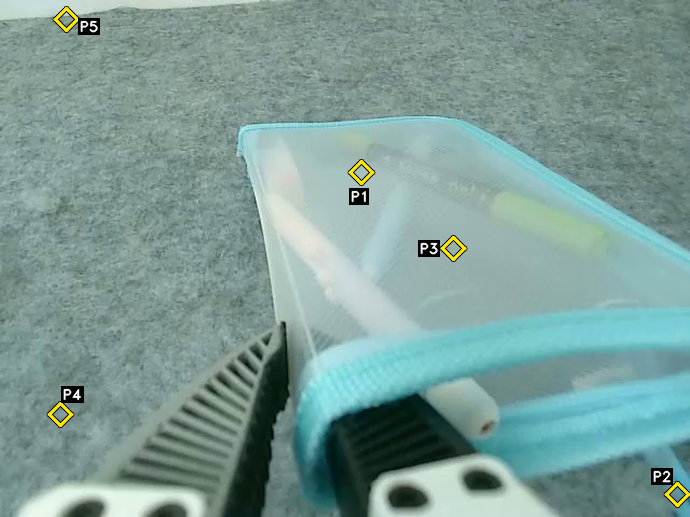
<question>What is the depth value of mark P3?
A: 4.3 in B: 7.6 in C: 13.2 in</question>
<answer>B: 7.6 in</answer>
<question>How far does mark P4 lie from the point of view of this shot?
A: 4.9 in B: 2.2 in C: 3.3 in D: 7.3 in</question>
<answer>D: 7.3 in</answer>
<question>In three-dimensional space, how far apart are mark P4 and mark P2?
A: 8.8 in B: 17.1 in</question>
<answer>A: 8.8 in</answer>
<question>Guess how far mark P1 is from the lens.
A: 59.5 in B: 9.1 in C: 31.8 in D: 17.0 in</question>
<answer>B: 9.1 in</answer>
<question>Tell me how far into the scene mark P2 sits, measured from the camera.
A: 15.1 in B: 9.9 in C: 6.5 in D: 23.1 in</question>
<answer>C: 6.5 in</answer>
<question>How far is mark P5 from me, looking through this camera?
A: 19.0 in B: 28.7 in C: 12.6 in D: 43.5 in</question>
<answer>C: 12.6 in</answer>
